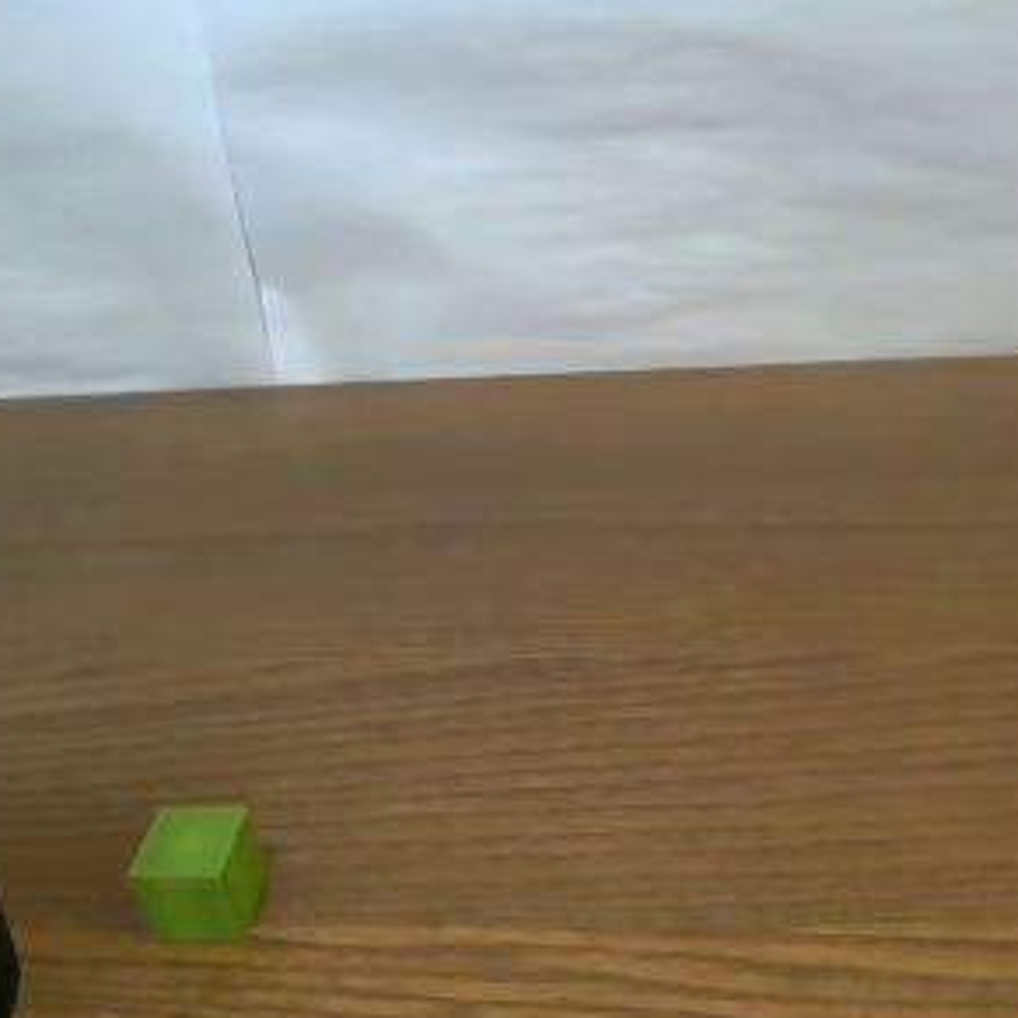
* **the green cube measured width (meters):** 0.038
